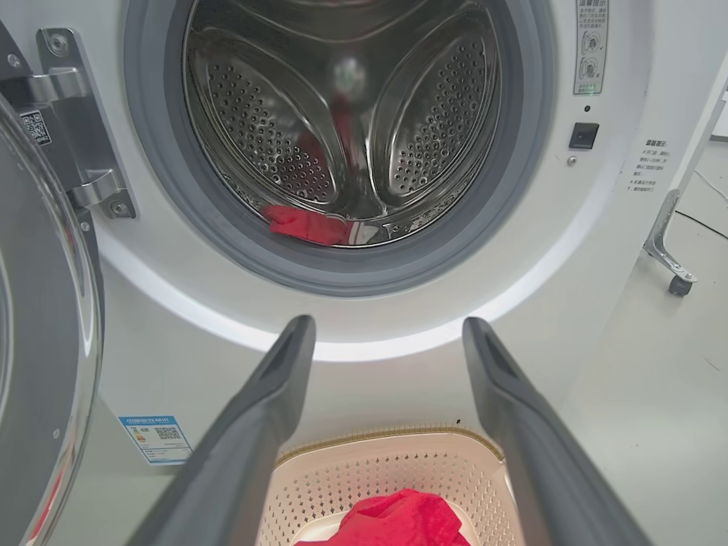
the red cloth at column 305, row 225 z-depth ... 38.8 centimetres
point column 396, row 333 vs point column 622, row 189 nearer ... point column 622, row 189
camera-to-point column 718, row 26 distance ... 22.4 centimetres
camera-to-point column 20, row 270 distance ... 20.7 centimetres
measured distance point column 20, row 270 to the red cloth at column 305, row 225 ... 22.4 centimetres
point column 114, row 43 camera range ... 24.9 centimetres
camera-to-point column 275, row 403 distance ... 7.7 centimetres
